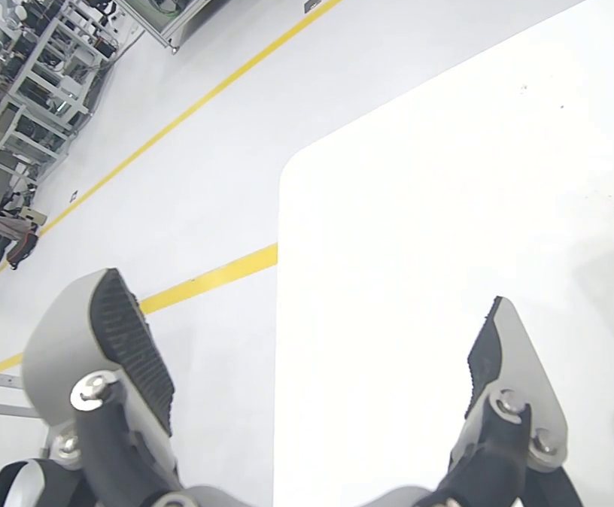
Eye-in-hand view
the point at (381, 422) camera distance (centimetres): 35.9
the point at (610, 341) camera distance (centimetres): 27.8
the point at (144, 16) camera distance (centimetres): 295.6
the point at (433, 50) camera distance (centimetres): 141.2
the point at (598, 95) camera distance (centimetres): 36.6
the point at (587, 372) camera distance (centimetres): 27.9
